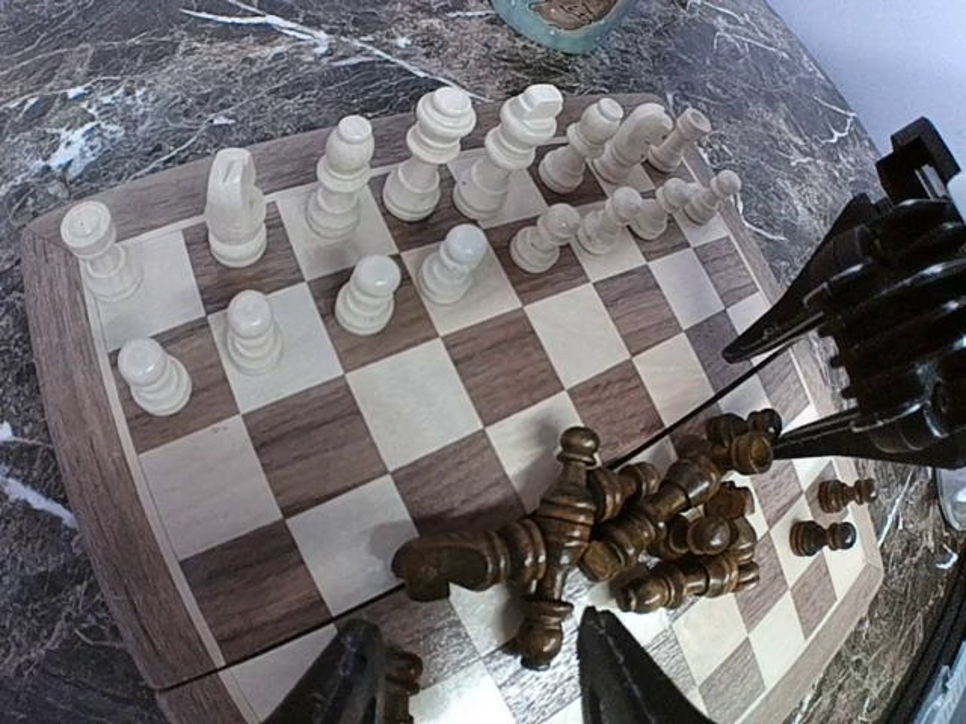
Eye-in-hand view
Question: how much do we translate the arm in the plane perpendicular to the gripper's axis to target the board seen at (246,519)
Answer: Left: 5.9 centimetres, up: 0.2 centimetres.

Question: Is the board still farther away than 6 centimetres along the line the tool tip is pointing? Return a boolean.
Answer: False

